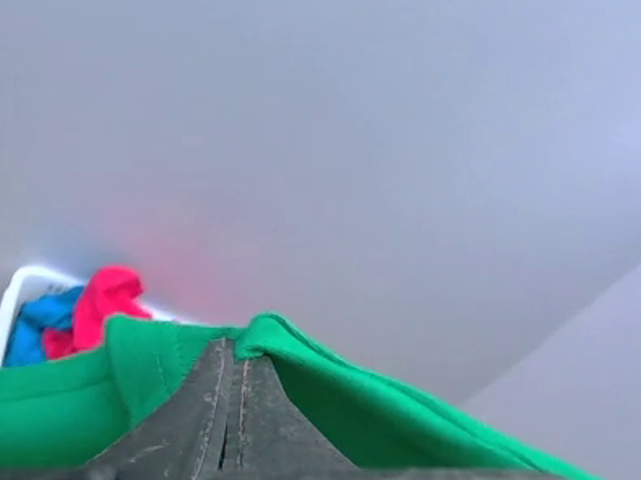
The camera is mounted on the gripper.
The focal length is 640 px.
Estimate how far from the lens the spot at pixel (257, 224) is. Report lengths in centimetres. 82.5 centimetres.
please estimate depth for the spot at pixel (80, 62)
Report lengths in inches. 25.5 inches.
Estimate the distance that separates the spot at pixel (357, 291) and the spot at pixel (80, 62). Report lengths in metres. 0.490 metres.
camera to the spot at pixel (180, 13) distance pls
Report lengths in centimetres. 64.0 centimetres.
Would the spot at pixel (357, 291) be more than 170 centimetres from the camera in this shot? No.
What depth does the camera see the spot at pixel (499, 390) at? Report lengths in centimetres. 112.8 centimetres.
